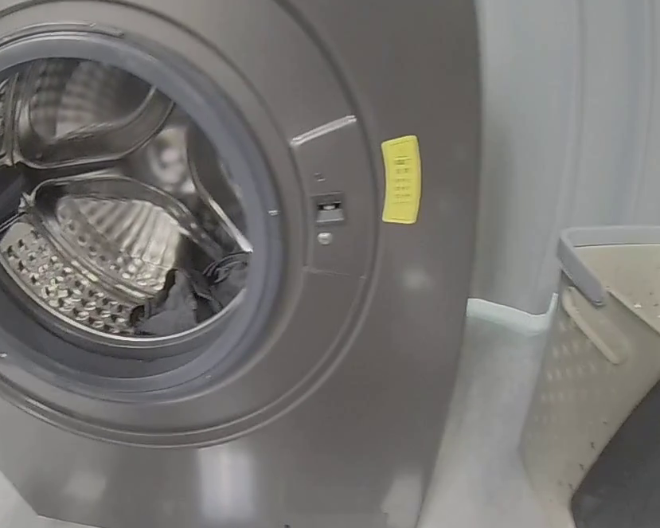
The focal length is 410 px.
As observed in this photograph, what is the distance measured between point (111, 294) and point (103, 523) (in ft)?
1.211

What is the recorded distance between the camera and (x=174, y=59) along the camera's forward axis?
0.238m

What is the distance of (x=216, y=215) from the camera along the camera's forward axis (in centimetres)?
57.9

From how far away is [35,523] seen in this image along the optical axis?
47.5 centimetres

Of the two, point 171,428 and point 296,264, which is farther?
point 171,428

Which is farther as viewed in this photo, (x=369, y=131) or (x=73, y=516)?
(x=73, y=516)

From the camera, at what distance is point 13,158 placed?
0.515 m

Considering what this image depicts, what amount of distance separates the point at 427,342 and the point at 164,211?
423mm

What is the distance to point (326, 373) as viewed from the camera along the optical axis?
342 mm

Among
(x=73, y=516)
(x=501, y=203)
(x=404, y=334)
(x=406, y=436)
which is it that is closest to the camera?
(x=404, y=334)

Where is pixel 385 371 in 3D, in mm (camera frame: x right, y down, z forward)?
(48, 86, 342)

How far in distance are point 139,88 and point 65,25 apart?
30.5cm

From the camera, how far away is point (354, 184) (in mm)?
280

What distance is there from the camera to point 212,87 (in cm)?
24.8

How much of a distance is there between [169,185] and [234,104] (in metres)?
0.342

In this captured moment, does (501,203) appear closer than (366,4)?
No

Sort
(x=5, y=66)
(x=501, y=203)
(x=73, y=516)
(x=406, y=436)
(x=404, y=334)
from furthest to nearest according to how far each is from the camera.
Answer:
(x=501, y=203)
(x=73, y=516)
(x=406, y=436)
(x=404, y=334)
(x=5, y=66)

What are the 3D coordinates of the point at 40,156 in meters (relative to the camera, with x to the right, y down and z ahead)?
(-0.419, -0.187, 0.530)

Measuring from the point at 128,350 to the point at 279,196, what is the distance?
0.256 m

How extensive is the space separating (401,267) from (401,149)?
8.0cm

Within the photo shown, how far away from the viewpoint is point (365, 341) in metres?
0.328

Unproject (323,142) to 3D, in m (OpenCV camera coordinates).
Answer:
(-0.002, -0.076, 0.270)

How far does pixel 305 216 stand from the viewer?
291 mm
